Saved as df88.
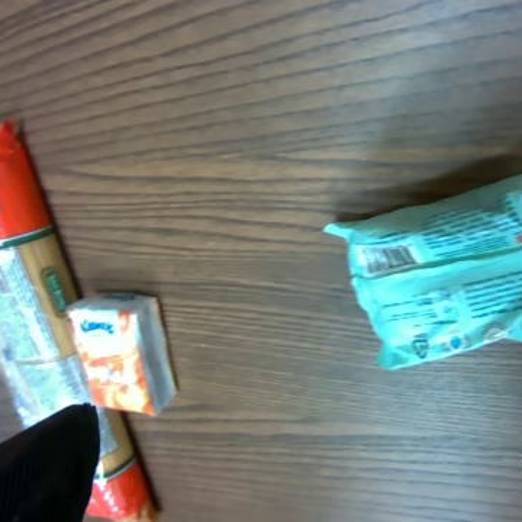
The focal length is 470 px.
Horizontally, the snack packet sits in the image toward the right.
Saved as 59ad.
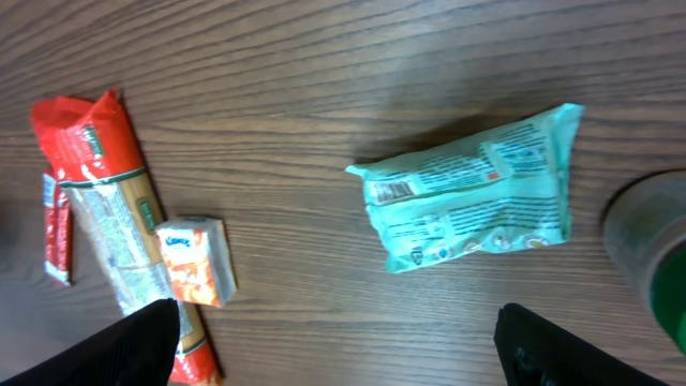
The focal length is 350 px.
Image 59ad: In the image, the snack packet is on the right.
